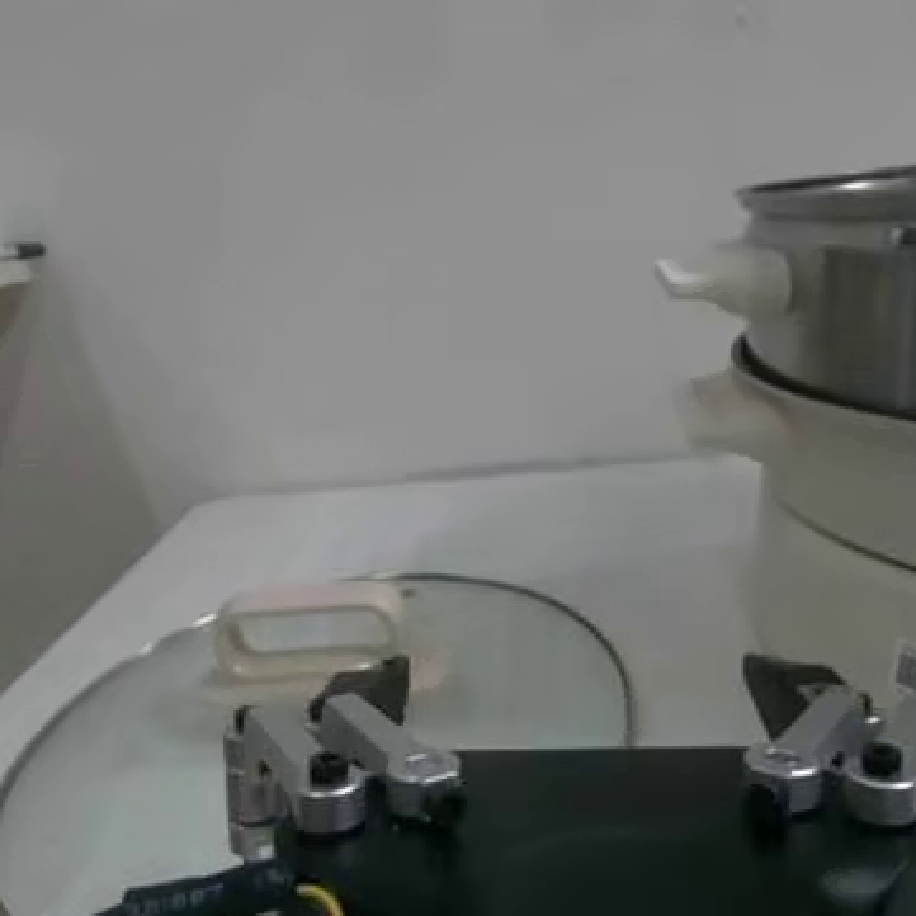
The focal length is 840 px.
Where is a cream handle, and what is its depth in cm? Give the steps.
Location: (270, 605)
Opposite edges: (215, 638), (402, 621)
Span in pixels = √((402 − 215)² + (638 − 621)²) = 188 px
Real span ≈ 8.6 cm
Depth = focal length × real span ÷ span in pixels = 840 × 8.6 ÷ 188 = 38.4 cm
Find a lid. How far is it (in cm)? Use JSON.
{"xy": [107, 815], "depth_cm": 34.5}
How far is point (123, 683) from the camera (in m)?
0.439
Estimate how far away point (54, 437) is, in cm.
69.6
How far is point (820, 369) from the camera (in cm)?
30.8
